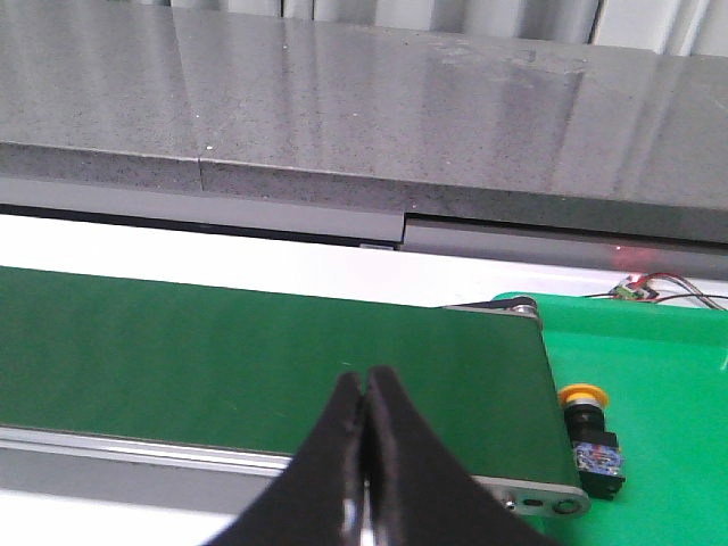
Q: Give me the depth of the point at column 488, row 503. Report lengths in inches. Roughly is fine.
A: 3 in
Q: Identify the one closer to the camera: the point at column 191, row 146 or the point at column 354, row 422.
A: the point at column 354, row 422
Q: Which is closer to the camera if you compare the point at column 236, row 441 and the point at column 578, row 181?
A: the point at column 236, row 441
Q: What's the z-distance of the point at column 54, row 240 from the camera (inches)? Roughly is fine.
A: 24 in
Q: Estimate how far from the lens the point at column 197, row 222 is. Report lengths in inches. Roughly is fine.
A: 25 in
